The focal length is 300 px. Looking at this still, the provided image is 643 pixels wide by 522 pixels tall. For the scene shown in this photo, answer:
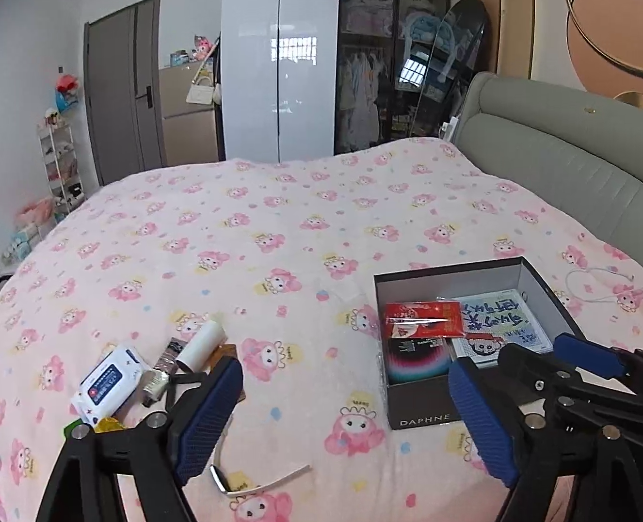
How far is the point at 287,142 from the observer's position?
1904 mm

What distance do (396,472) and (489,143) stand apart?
4.111 feet

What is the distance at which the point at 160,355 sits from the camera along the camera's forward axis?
0.44 meters

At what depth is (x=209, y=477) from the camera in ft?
0.92

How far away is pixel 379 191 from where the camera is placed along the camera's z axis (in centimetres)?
101.4

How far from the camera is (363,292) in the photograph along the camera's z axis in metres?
0.59

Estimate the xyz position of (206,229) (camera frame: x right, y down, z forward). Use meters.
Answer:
(-0.323, -0.092, 0.792)

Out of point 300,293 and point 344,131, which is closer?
point 300,293

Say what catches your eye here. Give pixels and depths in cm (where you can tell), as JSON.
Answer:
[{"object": "wipes pack", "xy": [107, 384], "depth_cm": 34.7}, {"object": "white tube", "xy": [200, 347], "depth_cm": 43.3}, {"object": "small bottle", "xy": [156, 385], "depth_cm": 38.3}, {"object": "thin curved band", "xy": [269, 486]}, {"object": "red packet", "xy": [420, 320], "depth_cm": 47.1}, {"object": "blue-scribbled card", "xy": [505, 322], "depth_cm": 42.0}]

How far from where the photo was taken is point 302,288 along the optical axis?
59.3 cm

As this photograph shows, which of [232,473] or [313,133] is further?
[313,133]

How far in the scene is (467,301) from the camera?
487 mm

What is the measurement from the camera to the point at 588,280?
1.530 ft

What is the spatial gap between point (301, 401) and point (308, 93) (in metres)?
1.87

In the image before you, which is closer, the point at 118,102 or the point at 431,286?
the point at 431,286

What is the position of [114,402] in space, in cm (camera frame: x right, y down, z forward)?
(-31.4, 20.2, 32.8)

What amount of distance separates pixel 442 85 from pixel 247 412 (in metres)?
2.24

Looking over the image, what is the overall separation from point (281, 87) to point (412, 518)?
6.798ft
